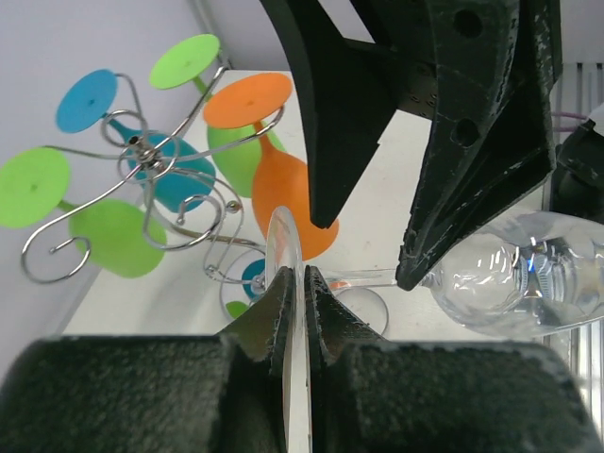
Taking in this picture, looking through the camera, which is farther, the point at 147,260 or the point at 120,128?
the point at 147,260

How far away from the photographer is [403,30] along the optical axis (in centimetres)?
13.4

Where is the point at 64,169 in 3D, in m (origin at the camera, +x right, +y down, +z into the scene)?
(-0.201, -0.052, 0.310)

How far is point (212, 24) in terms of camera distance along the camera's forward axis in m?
0.851

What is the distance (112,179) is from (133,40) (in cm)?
27.1

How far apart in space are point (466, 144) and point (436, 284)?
8.7 centimetres

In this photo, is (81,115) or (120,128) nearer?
(81,115)

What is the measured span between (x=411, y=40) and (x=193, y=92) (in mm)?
838

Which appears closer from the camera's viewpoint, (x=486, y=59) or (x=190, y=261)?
(x=486, y=59)

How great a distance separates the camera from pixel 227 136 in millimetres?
394

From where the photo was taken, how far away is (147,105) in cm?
76.2

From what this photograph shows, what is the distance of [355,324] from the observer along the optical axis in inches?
3.44

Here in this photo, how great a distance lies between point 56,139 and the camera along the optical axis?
602 millimetres

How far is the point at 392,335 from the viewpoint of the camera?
50.4 cm

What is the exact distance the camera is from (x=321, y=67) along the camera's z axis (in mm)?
157

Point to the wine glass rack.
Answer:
(142, 143)

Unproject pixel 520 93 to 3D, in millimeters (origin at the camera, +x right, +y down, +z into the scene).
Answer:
(70, -44, 117)

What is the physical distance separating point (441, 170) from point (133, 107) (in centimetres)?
74.8

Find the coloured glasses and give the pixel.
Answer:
(283,189)
